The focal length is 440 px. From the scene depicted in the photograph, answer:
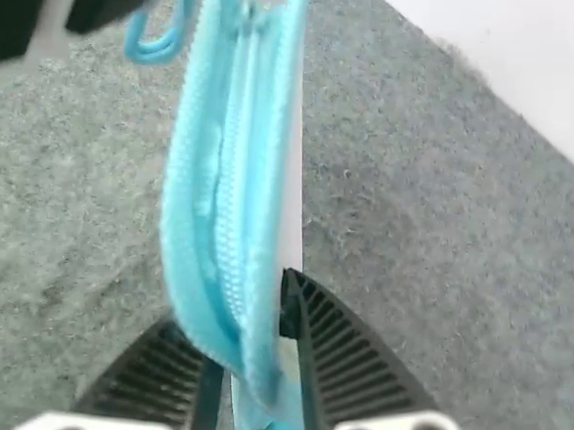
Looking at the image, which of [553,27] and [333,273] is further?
[553,27]

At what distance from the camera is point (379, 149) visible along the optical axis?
13.07 inches

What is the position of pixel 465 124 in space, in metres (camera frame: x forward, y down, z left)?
(0.358, -0.074, -0.146)

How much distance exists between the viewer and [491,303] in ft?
0.999

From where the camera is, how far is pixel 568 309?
12.41 inches

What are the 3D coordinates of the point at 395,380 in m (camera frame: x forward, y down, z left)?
(0.091, 0.034, -0.023)

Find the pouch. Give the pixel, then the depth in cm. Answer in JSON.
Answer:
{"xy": [234, 205], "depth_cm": 10.0}

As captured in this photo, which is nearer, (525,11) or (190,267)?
(190,267)

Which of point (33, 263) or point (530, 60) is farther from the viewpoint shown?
point (530, 60)

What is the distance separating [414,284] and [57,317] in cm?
22.0

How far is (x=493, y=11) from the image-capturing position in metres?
0.377

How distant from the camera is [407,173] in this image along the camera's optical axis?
1.080ft

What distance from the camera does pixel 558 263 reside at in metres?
0.328

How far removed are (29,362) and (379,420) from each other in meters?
0.227

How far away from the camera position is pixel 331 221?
0.992 ft

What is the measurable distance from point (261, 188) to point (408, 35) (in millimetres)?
332

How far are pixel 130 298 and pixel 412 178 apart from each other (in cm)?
21.1

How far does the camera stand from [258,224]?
10.2 cm
